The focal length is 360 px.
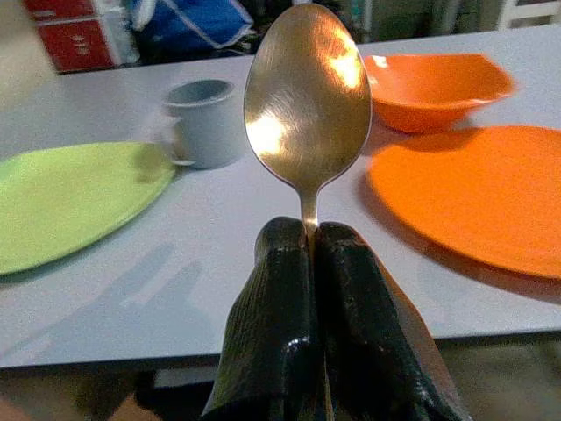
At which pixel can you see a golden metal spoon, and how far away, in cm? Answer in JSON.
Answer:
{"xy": [307, 101], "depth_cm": 11.3}

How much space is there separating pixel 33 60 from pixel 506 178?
0.930m

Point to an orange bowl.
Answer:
(433,83)

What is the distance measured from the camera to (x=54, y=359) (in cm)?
22.6

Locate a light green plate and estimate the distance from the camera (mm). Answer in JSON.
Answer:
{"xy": [71, 197], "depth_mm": 371}

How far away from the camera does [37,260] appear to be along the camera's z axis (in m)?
0.285

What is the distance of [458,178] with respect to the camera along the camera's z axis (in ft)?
1.103

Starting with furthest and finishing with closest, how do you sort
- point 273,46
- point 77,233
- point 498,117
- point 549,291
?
point 498,117 → point 77,233 → point 549,291 → point 273,46

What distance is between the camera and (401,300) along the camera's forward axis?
2.58 inches

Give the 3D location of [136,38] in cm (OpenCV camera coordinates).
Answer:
(-33.7, -39.4, 82.4)

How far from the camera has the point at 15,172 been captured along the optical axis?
0.416 m

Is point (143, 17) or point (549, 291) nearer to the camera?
point (549, 291)

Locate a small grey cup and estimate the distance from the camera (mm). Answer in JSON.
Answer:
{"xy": [199, 120], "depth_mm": 349}

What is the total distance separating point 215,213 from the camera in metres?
0.330

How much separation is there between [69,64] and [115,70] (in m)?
0.141

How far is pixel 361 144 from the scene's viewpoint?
115 millimetres

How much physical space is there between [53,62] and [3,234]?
26.40 inches

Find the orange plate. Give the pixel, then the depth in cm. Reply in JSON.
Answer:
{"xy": [473, 197], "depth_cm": 31.3}

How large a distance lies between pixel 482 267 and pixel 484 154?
15.6 centimetres

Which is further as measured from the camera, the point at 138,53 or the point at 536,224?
the point at 138,53

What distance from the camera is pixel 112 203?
35.1 cm

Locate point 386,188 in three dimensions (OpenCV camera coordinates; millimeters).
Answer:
(94, -17, 319)
